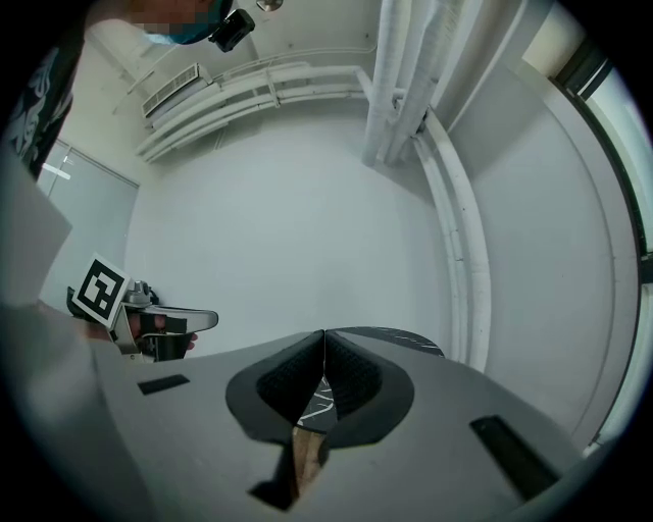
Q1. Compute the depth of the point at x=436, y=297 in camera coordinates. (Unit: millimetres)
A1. 971 millimetres.

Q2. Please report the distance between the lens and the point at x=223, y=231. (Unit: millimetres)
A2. 1167 millimetres.

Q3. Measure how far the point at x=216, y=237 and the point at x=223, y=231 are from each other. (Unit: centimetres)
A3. 8.6 centimetres.

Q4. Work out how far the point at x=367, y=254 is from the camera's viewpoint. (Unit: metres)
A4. 1.055 metres.

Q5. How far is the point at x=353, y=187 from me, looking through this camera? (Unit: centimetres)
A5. 112.2 centimetres.

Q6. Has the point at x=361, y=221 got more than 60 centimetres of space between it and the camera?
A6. Yes.

